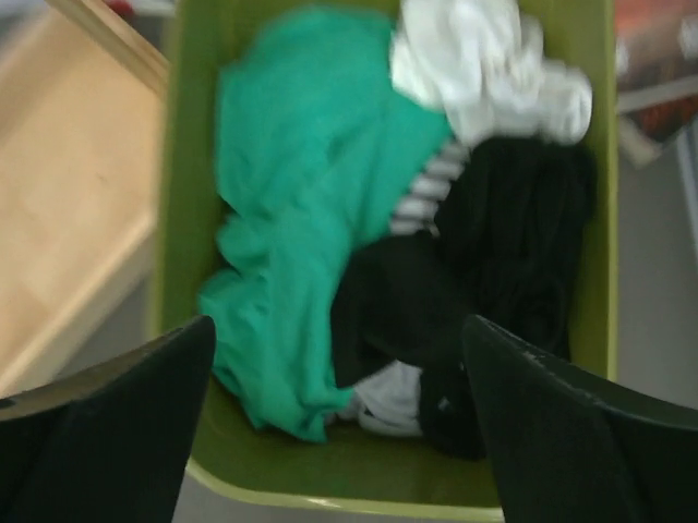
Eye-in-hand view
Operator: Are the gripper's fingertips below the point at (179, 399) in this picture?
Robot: no
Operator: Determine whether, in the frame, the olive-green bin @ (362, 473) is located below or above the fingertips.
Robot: below
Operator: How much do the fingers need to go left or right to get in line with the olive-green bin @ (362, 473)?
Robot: right 13 mm
